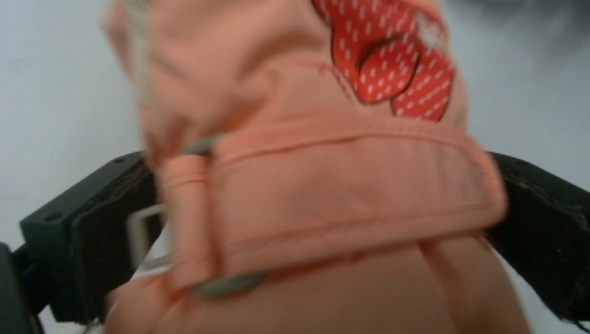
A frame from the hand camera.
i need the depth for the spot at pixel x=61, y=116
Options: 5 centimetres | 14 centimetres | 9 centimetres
14 centimetres

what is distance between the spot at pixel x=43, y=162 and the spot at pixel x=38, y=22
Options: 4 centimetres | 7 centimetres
7 centimetres

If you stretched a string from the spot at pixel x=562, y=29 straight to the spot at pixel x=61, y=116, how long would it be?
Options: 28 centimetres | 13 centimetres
28 centimetres

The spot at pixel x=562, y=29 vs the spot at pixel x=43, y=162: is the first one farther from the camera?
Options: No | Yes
Yes

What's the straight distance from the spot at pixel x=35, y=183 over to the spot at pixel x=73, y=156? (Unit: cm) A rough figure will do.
2 centimetres

